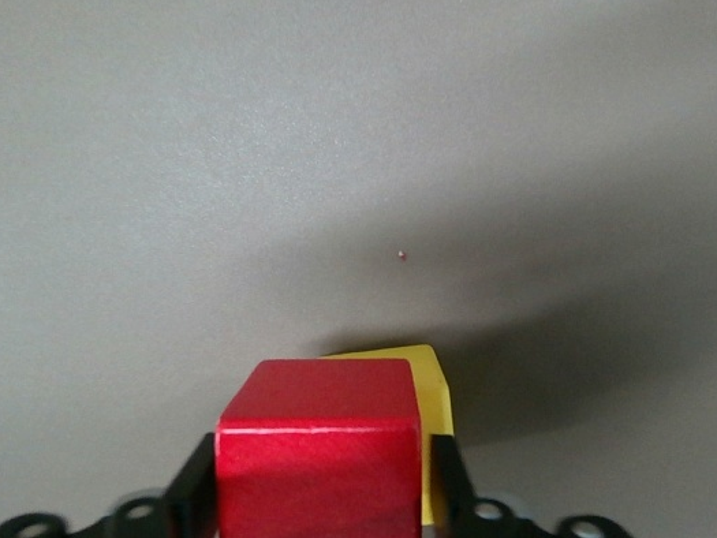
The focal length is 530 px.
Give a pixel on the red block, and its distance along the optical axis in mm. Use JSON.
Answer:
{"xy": [320, 481], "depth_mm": 129}

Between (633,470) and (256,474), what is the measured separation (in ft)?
0.58

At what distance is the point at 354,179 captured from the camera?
21.0cm

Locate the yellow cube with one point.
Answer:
(422, 399)

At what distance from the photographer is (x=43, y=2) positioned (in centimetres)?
20.2

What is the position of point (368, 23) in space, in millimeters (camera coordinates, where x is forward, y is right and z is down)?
(201, 4, -94)

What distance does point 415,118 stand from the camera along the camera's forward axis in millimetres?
206

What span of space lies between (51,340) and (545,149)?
21.8 centimetres

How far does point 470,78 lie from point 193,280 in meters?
0.14

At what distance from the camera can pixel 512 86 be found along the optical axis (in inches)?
8.00

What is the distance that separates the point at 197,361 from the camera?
22.3cm

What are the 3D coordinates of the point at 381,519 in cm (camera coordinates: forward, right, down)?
(13.1, 0.6, 6.2)

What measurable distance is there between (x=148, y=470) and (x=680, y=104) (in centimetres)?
26.7

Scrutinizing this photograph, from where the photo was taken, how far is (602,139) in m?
0.21

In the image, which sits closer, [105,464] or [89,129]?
[89,129]

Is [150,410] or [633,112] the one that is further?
[150,410]

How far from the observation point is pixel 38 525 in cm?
10.6

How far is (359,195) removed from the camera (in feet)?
0.69
